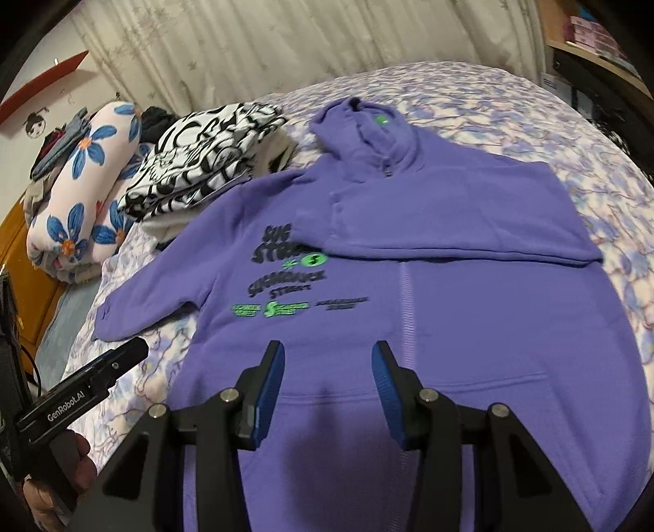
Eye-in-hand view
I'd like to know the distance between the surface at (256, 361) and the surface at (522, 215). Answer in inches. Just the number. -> 13.2
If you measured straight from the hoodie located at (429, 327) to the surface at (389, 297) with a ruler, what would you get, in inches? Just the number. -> 1.9
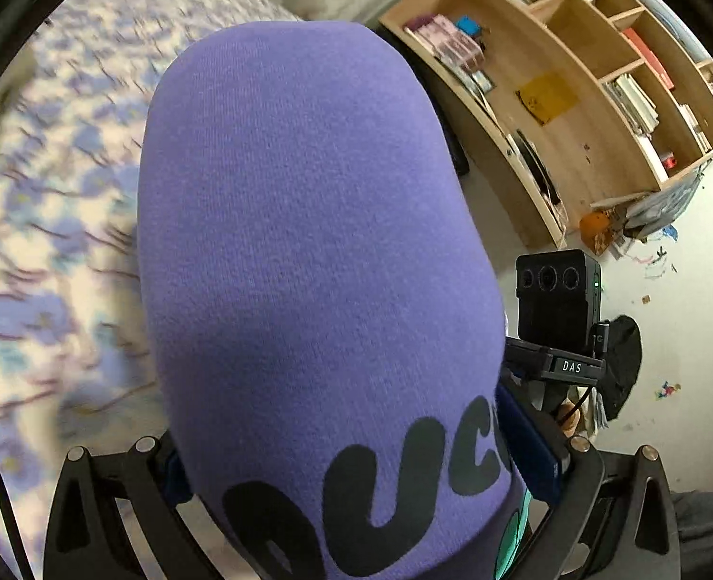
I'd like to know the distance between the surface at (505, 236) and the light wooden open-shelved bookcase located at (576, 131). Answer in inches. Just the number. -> 25.4
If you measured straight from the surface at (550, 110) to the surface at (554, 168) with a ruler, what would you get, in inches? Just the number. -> 11.2
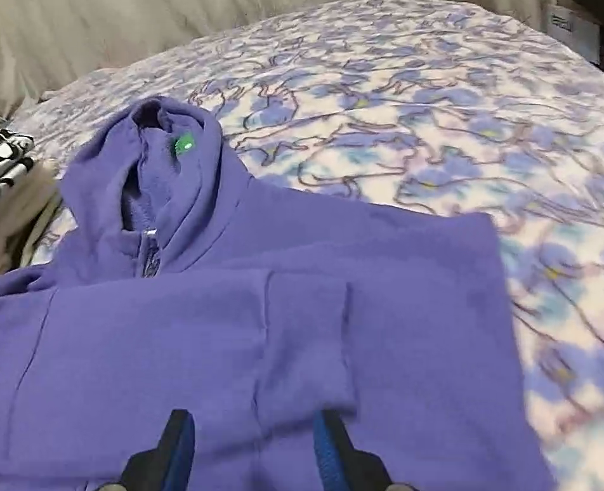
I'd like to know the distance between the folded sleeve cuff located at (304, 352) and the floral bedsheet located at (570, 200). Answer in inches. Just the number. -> 10.7
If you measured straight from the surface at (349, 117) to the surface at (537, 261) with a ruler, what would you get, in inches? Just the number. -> 10.5
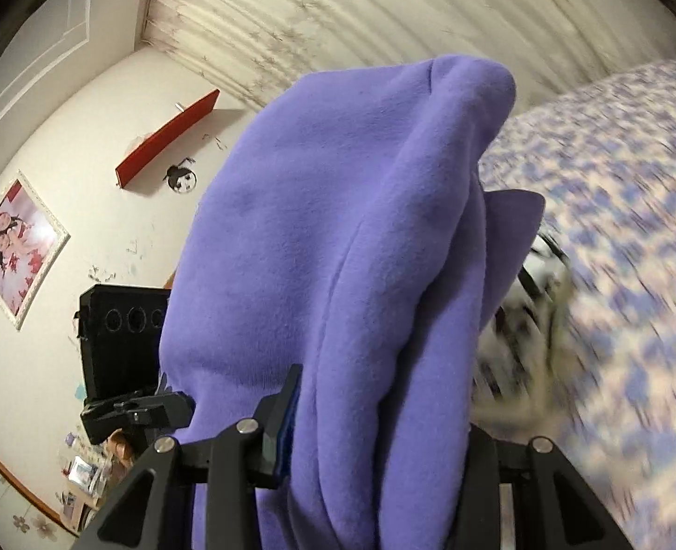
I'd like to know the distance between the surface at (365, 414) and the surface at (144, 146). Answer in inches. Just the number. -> 58.8
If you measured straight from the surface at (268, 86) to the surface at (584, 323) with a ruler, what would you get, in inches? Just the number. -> 61.1
